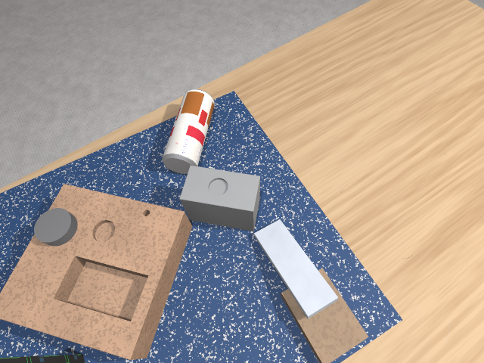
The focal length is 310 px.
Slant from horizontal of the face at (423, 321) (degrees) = 0
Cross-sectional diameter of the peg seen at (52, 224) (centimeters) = 4.4
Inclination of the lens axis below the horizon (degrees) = 62
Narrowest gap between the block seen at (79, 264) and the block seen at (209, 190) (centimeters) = 0.8
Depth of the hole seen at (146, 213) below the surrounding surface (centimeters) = 1.3
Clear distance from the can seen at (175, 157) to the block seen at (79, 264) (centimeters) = 7.5
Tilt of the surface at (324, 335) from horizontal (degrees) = 0
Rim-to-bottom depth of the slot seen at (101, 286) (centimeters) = 2.9
